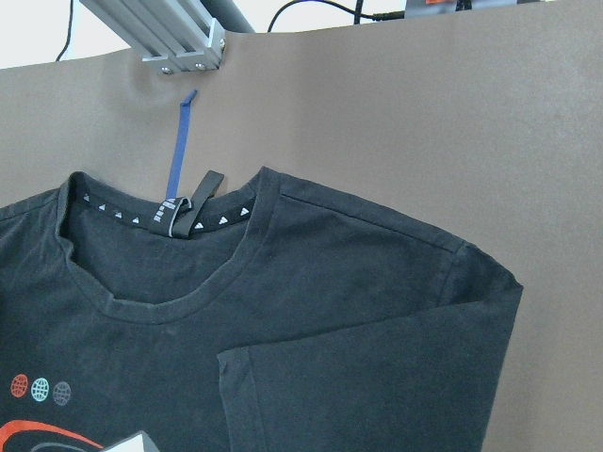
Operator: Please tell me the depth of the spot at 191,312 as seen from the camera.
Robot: 315 millimetres
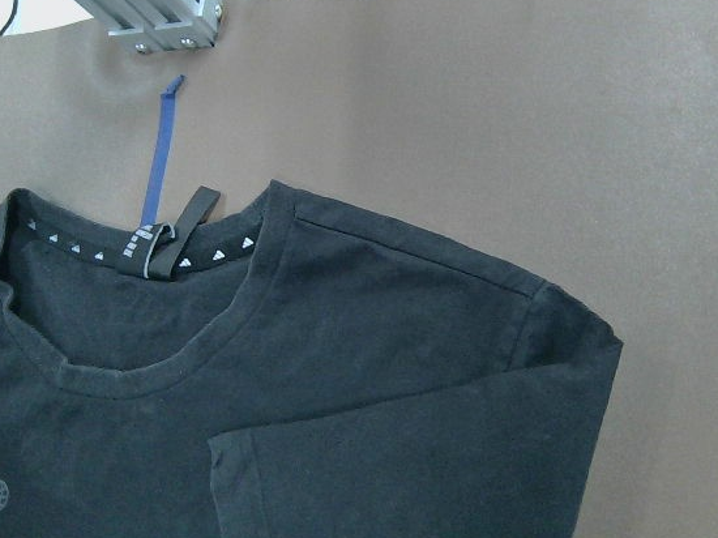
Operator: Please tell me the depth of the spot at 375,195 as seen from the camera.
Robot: 308 millimetres
